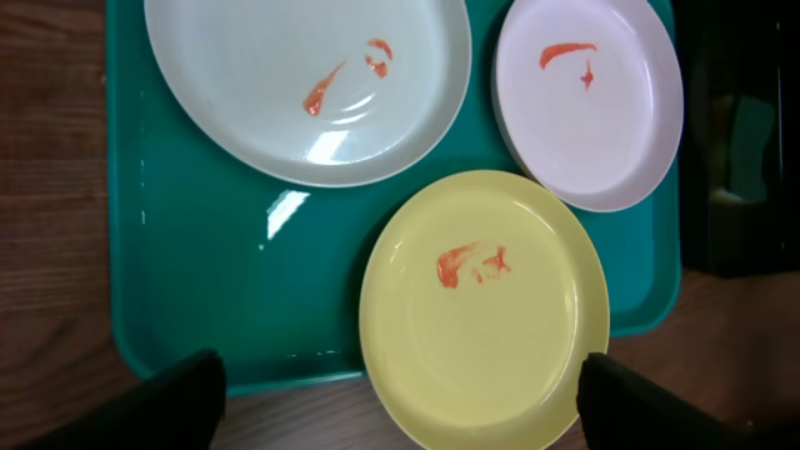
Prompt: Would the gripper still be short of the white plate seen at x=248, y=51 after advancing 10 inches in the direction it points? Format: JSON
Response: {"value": false}

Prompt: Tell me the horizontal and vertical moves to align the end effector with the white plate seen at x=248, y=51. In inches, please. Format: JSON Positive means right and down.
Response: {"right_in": -3.5, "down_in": -2.4}

